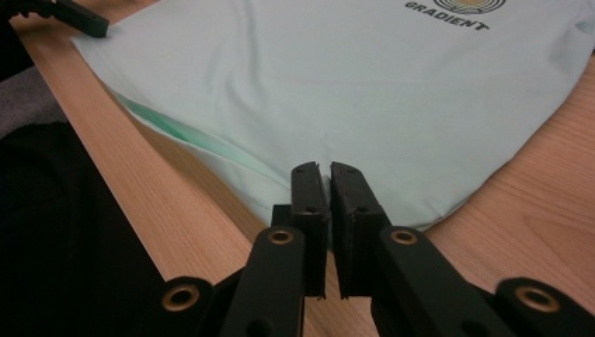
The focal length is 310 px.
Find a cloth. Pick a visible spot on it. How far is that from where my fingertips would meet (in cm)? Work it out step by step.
Where the fingertips would meet: pixel (321, 186), depth ≈ 11.2 cm
Cloth: pixel (407, 89), depth ≈ 19.9 cm
Ahead = object depth - fingertip depth = 19.9 - 11.2 = 8.7 cm
Right of the fingertips ≈ 6.4 cm
Down from the fingertips ≈ -5.8 cm
Total distance = sqrt(ahead^2 + right^2 + down^2) = sqrt(8.7^2 + 6.4^2 + (-5.8)^2) = 12.3 cm
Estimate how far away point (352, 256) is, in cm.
7.5
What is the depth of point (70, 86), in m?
0.26
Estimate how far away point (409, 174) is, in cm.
16.4
